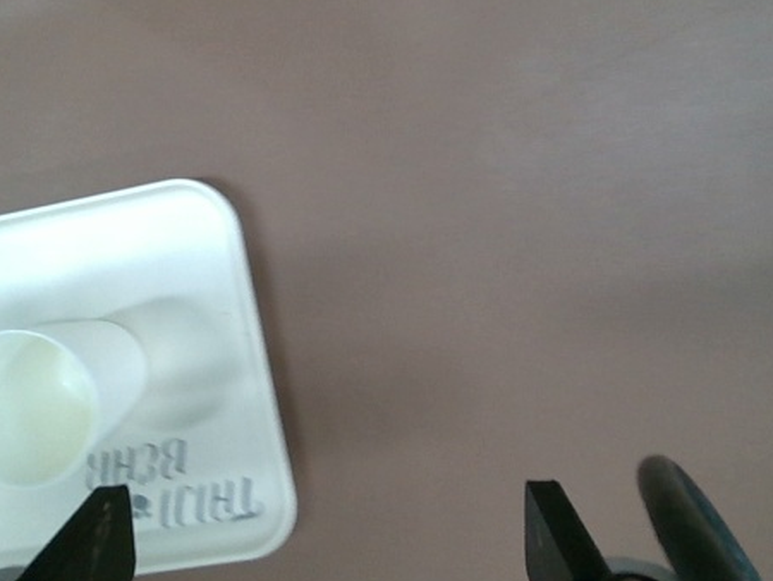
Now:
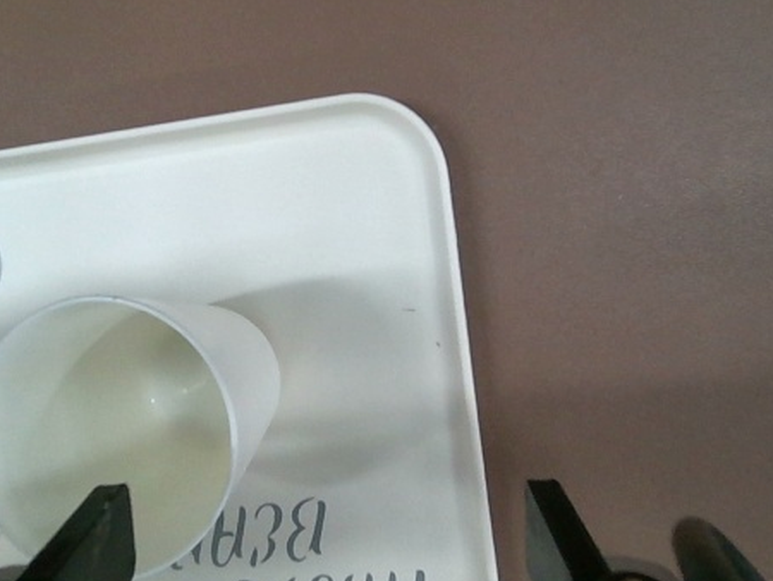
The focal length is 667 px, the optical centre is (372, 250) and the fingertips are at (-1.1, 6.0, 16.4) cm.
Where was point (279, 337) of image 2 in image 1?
[142, 337]
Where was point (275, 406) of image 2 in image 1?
[143, 382]
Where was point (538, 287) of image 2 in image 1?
[306, 293]
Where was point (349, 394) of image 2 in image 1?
[191, 370]
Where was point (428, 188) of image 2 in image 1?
[229, 236]
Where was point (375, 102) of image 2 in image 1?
[188, 184]
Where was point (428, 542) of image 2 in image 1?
[249, 460]
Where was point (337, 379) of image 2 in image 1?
[183, 361]
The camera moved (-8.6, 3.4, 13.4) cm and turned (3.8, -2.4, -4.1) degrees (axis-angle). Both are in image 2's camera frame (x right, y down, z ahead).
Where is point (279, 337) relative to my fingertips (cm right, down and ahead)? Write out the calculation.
Same point in image 1: (142, 337)
Lens distortion: small
Corrected for the turn = (142, 337) rotated by (-3.8, 2.4, 4.1) degrees = (164, 365)
Parallax in x = 164 - 279 = -115 px
Pixels from centre = 164 - 372 = -208 px
Depth = (focal length · move right - pixels from centre · move ahead) / parallax = (667 · (-8.6) - (-208) · 13.4) / (-115) = (-5736.2 - (-2787.2)) / (-115) = -2949 / (-115) = 25.6 cm
Right of the camera = (x - centre x) · depth / focal length = (279 - 372) · 25.6 / 667 = -3.6 cm
Down from the camera = (y - centre y) · depth / focal length = (337 - 250) · 25.6 / 667 = 3.3 cm
Offset = (right, down, depth) - fingertips = (-3.6, 3.3, 25.6) - (-1.1, 6.0, 16.4) = (-2.5, -2.7, 9.2) cm
Between the fingers? no
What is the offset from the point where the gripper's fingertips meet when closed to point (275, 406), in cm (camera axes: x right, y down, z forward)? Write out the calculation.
Same point in image 1: (143, 382)
Lens distortion: small
Corrected for the turn = (143, 382) rotated by (-3.8, 2.4, 4.1) degrees = (160, 411)
Parallax in x = 160 - 275 = -115 px
Pixels from centre = 160 - 372 = -212 px
Depth = (focal length · move right - pixels from centre · move ahead) / parallax = (667 · (-8.6) - (-212) · 13.4) / (-115) = (-5736.2 - (-2840.8)) / (-115) = -2895.4 / (-115) = 25.2 cm
Right of the camera = (x - centre x) · depth / focal length = (275 - 372) · 25.2 / 667 = -3.7 cm
Down from the camera = (y - centre y) · depth / focal length = (406 - 250) · 25.2 / 667 = 5.9 cm
Offset = (right, down, depth) - fingertips = (-3.7, 5.9, 25.2) - (-1.1, 6.0, 16.4) = (-2.6, -0.1, 8.8) cm
Between the fingers? no
